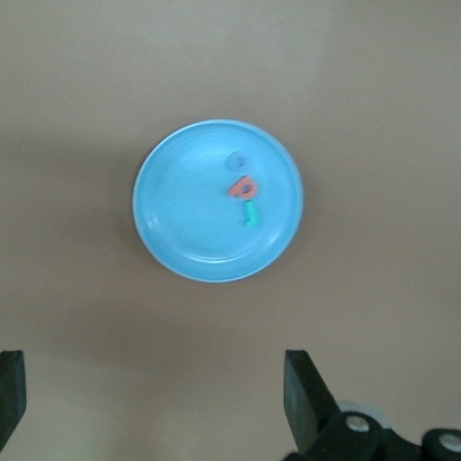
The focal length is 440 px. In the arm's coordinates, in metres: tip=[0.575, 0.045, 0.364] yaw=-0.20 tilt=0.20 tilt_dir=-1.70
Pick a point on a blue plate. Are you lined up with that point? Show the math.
Blue plate: pixel (219, 193)
Spot straight below the gripper: (170, 158)
Gap right in the image ≈ 0.058 m
Gap up in the image ≈ -0.046 m
Image right, in the arm's axes = (cos(yaw), sin(yaw)) = (cos(-0.20), sin(-0.20)) = (0.980, -0.199)
Image up, in the arm's axes = (-sin(yaw), cos(yaw)) = (0.199, 0.980)
Move = gap right × image right + gap up × image up = 0.058 × (0.980, -0.199) + (-0.046) × (0.199, 0.980) = (0.048, -0.057) m
New position = tip + move = (0.575, 0.045) + (0.048, -0.057) = (0.623, -0.012) m
Length of the move = √(0.048² + (-0.057)²) = 0.075 m
Lined up (within 0.02 m)? 0.075 ≥ 0.02, so no
